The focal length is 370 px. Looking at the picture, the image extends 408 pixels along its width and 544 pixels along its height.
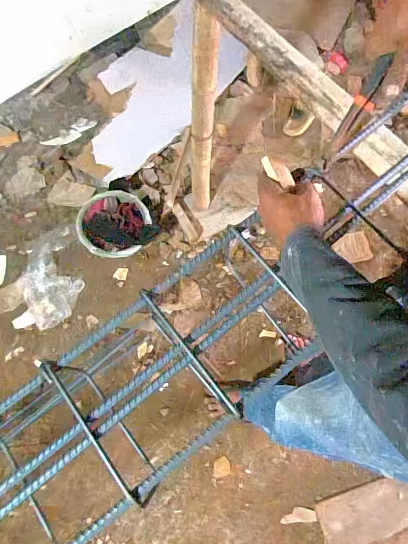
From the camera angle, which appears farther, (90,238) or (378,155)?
(90,238)

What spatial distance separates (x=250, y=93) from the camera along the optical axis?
1637mm

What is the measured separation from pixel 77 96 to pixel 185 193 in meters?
0.75

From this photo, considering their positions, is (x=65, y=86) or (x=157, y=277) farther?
(x=65, y=86)

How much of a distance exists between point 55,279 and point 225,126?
94.0 centimetres

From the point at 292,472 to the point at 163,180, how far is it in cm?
112.0

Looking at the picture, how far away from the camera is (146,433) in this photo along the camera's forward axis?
3.636ft

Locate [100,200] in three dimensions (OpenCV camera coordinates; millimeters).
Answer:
(-360, -249, 1267)

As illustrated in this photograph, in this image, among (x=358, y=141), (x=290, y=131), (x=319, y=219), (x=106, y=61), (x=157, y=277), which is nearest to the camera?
(x=319, y=219)

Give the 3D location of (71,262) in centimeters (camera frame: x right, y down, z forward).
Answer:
(-50.2, -3.8, 139.2)

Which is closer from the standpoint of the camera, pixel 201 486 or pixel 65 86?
pixel 201 486

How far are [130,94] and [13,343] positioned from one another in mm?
1161

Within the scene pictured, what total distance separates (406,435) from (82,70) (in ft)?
6.28

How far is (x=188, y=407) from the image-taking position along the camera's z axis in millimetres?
1185

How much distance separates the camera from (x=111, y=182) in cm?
142.8

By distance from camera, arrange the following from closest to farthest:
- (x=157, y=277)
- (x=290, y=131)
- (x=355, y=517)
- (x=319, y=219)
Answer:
(x=319, y=219)
(x=355, y=517)
(x=157, y=277)
(x=290, y=131)

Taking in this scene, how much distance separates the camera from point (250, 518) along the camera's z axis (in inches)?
40.88

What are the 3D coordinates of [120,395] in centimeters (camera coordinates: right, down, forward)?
(-10.5, 15.5, 45.8)

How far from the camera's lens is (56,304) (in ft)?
4.29

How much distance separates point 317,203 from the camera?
18.10 inches

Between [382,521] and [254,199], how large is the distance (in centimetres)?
109.9

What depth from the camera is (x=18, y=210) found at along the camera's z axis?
58.46 inches

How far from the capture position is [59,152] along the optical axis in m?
1.57
